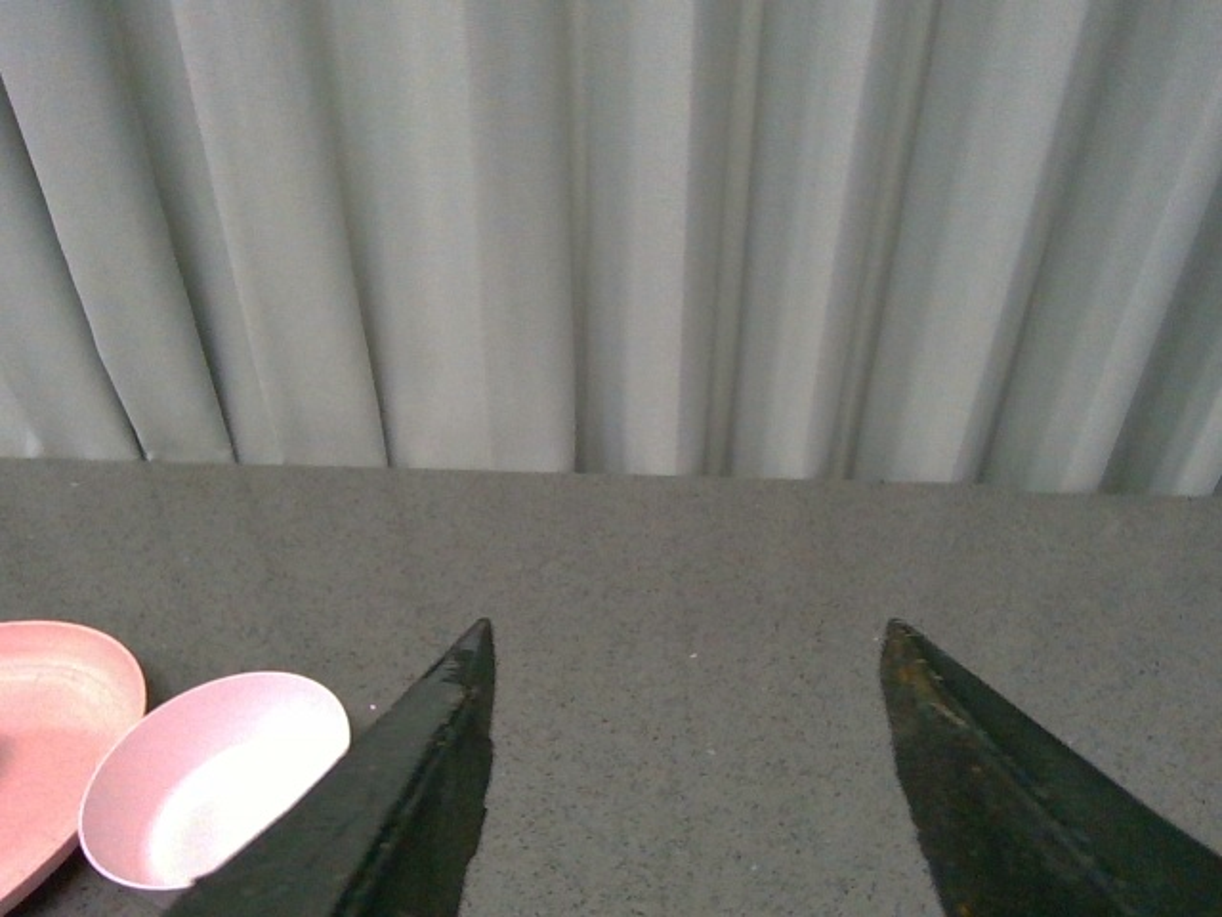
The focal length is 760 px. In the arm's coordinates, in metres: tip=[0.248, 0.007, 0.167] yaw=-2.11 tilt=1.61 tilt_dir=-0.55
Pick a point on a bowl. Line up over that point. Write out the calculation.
Bowl: at (222, 759)
Going straight down, the gripper lands: below the image
Gap right in the image ≈ -0.227 m
Gap up in the image ≈ 0.215 m
Image right, in the arm's axes = (cos(yaw), sin(yaw)) = (cos(-2.11), sin(-2.11)) = (-0.513, -0.858)
Image up, in the arm's axes = (-sin(yaw), cos(yaw)) = (0.858, -0.513)
Move = gap right * image right + gap up * image up = -0.227 * (-0.513, -0.858) + 0.215 * (0.858, -0.513) = (0.301, 0.084) m
New position = tip + move = (0.248, 0.007) + (0.301, 0.084) = (0.549, 0.091) m
Distance to move = sqrt(0.301^2 + 0.084^2) = 0.313 m
Lined up before moving (within 0.02 m)? 0.313 >= 0.02, so no
